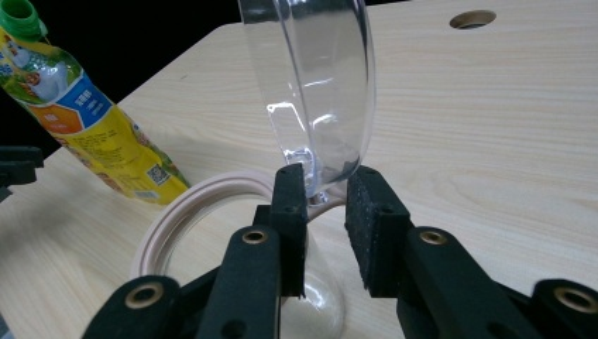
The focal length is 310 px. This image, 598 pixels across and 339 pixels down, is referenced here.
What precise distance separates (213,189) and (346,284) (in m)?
0.106

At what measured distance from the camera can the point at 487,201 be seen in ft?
0.675

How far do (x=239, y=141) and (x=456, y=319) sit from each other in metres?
0.323

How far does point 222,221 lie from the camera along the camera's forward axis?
0.273 meters

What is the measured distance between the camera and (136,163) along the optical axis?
271 millimetres

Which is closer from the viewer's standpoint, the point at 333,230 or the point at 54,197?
the point at 333,230

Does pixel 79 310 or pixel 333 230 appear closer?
pixel 333 230

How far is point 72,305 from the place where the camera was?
0.261m

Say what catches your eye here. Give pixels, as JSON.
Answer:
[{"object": "lid", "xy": [318, 78]}]

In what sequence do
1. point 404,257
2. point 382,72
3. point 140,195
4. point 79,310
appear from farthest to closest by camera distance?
point 382,72, point 140,195, point 79,310, point 404,257

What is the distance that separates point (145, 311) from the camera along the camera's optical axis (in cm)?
5.3

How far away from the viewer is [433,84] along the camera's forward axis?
0.311 metres

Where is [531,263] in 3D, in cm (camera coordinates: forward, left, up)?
(17.2, -13.2, -5.3)

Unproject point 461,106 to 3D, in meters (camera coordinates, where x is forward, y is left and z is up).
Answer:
(0.276, -0.148, 0.056)

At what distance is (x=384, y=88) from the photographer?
334mm

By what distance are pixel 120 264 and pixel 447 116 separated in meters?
0.324

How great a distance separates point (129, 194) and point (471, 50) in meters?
0.397

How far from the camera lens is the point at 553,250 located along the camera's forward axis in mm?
173
